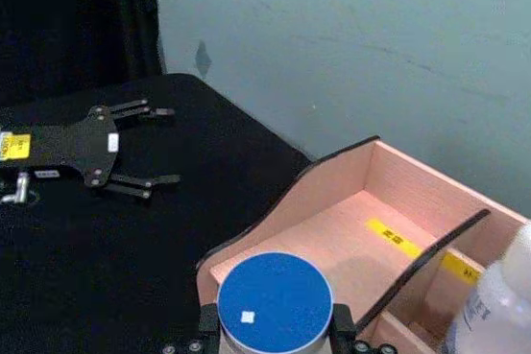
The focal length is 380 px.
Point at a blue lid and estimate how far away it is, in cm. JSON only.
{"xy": [274, 298], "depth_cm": 15.0}
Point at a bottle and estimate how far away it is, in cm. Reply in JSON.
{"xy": [508, 330], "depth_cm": 17.4}
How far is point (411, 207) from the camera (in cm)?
32.4
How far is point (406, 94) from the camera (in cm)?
38.9
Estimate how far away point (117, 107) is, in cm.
35.3
